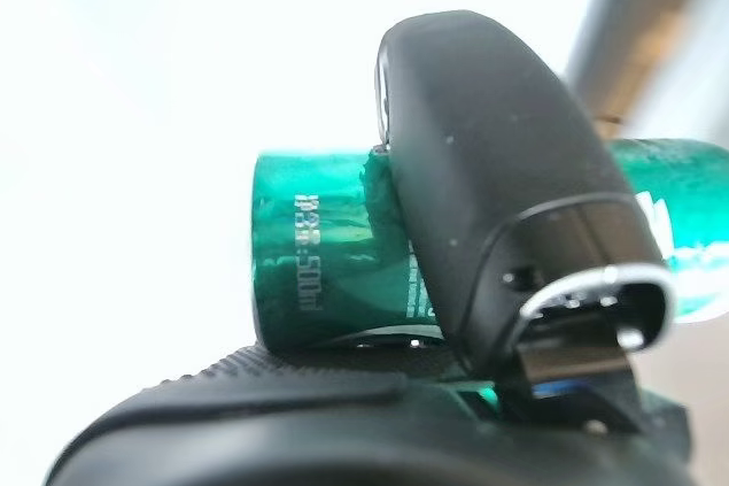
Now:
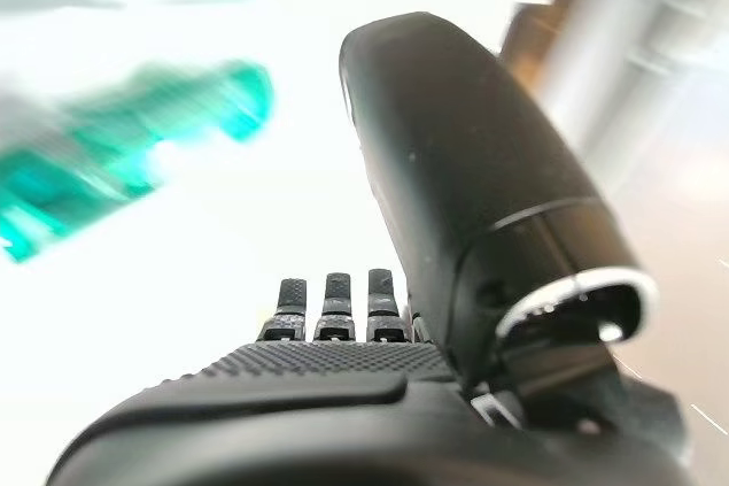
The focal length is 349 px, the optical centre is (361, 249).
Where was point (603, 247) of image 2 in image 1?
on the gripper
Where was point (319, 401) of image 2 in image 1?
on the gripper
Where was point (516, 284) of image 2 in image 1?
on the gripper
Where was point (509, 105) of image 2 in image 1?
on the gripper
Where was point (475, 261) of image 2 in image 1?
on the gripper
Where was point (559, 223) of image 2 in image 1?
on the gripper
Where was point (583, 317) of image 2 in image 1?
on the gripper
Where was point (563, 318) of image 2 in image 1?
on the gripper
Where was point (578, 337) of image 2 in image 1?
on the gripper
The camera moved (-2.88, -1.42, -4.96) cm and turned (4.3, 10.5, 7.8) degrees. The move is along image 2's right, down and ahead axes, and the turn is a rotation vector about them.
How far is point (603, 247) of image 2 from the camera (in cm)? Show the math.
Same point in image 1: it moves with the camera, so can't triangulate
Depth: about 4.8 cm
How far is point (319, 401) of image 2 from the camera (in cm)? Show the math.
Same point in image 1: it moves with the camera, so can't triangulate
Depth: about 5.3 cm
